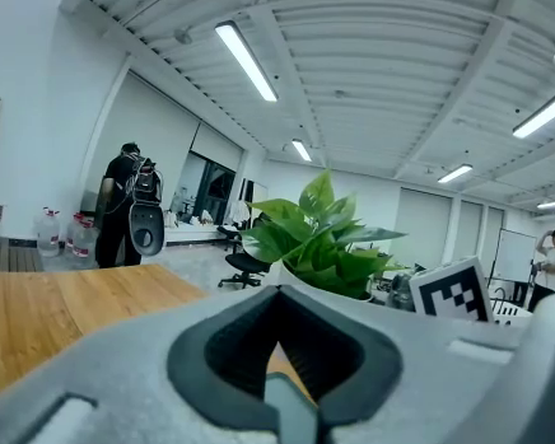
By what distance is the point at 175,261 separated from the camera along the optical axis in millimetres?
2897

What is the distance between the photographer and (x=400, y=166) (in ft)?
12.452

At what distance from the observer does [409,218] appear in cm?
444.9

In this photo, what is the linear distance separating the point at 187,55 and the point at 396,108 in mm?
3014

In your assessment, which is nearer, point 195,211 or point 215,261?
point 215,261

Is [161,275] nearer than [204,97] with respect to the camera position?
Yes

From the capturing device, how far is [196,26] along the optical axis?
1253 millimetres

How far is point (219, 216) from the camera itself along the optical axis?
503.8cm

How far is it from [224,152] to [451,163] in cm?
514.4

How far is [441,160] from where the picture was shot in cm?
308.5

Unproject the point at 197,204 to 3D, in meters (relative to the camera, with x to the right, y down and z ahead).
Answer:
(-1.892, -0.396, 4.371)

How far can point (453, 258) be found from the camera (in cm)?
410.7

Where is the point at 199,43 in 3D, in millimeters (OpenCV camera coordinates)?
(-993, -2162, 1674)

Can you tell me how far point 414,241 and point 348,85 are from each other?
4.298m

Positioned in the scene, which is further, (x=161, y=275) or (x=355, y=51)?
(x=355, y=51)

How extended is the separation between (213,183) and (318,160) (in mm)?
2695

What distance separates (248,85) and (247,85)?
0.072 feet

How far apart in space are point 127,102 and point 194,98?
118.7 cm

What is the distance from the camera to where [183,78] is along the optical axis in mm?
2482

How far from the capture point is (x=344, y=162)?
463.7 centimetres

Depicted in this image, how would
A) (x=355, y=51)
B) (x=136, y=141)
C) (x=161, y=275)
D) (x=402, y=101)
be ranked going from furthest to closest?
(x=136, y=141)
(x=402, y=101)
(x=355, y=51)
(x=161, y=275)

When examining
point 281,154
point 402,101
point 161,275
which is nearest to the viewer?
point 161,275

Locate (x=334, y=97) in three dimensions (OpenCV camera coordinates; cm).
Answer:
(79.9, -172.9, 227.7)
